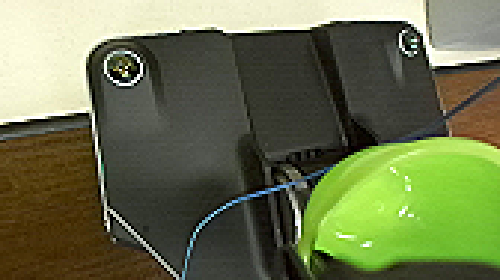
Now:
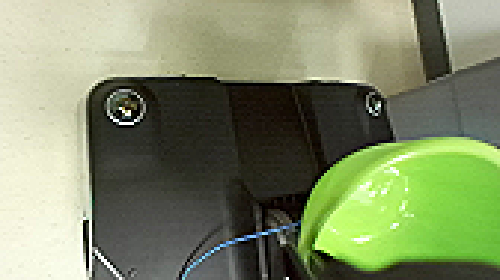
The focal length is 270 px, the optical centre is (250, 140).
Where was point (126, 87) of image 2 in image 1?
[123, 47]
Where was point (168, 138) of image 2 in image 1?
[170, 97]
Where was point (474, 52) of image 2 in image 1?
out of view
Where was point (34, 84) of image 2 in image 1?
[53, 58]
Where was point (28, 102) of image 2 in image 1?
[50, 76]
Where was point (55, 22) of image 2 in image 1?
out of view
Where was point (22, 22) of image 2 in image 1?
out of view
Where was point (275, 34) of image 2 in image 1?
out of view
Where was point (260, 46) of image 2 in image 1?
out of view
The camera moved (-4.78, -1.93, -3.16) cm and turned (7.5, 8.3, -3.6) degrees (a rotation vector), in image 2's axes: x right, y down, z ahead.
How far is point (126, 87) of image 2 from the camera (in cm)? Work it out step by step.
Match in image 1: (123, 47)
Lens distortion: small
With the camera's turn undone = (123, 47) rotated by (-7.5, -8.3, 3.6) degrees = (83, 70)
Shift in x = 83 - 126 = -43 px
Pixels from centre = 83 - 250 = -167 px
Depth = (focal length * move right - pixels from centre * move ahead) / shift = (270 * (-4.78) - (-167) * (-3.16)) / (-43) = (-1290.6 - 527.72) / (-43) = -1818.32 / (-43) = 42.3 cm
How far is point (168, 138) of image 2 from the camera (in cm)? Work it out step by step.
Match in image 1: (170, 97)
Lens distortion: small
With the camera's turn undone = (170, 97) rotated by (-7.5, -8.3, 3.6) degrees = (129, 125)
Shift in x = 129 - 168 = -39 px
Pixels from centre = 129 - 250 = -121 px
Depth = (focal length * move right - pixels from centre * move ahead) / shift = (270 * (-4.78) - (-121) * (-3.16)) / (-39) = (-1290.6 - 382.36) / (-39) = -1672.96 / (-39) = 42.9 cm
